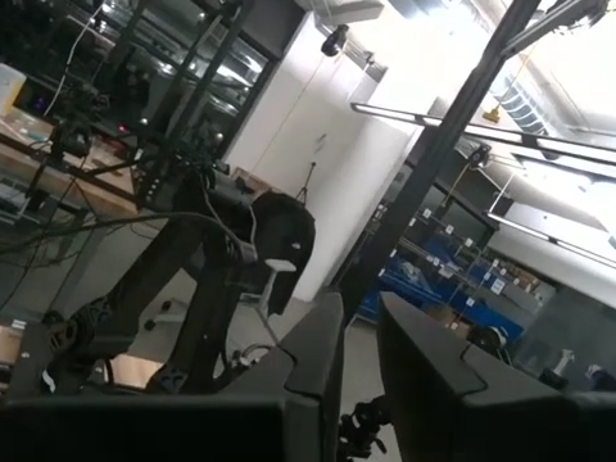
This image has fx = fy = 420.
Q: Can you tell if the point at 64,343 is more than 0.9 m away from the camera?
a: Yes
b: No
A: b: No
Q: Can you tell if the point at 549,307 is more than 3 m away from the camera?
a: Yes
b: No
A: a: Yes
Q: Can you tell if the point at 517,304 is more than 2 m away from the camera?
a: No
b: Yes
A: b: Yes
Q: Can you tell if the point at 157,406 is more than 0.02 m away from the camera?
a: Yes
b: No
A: a: Yes
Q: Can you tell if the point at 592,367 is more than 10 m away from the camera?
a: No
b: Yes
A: a: No
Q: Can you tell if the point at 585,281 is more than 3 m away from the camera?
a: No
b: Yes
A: b: Yes
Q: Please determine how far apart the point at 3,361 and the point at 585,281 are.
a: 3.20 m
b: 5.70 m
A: b: 5.70 m
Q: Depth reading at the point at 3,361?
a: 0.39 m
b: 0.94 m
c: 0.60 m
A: c: 0.60 m
